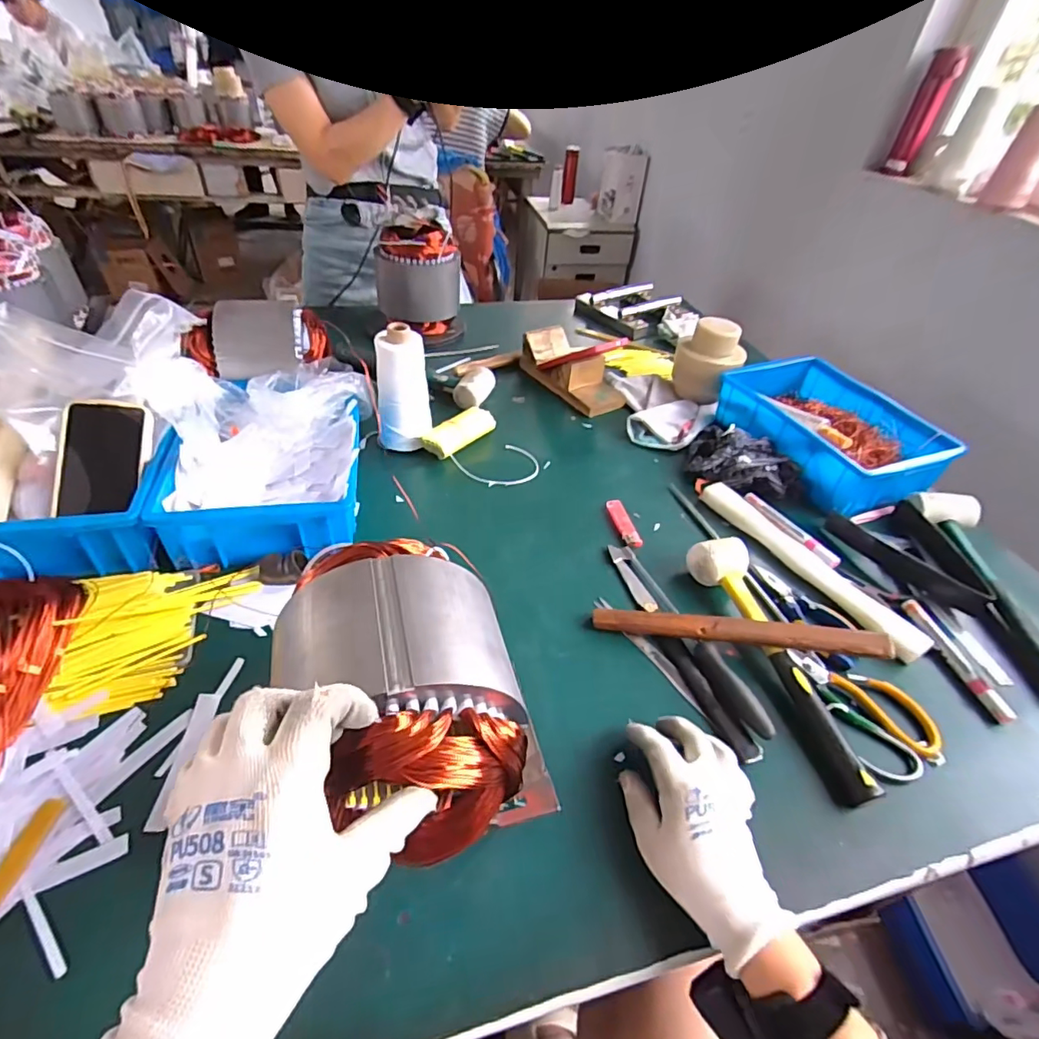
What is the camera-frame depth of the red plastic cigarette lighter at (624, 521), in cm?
68.4
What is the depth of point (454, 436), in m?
0.766
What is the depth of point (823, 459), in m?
0.772
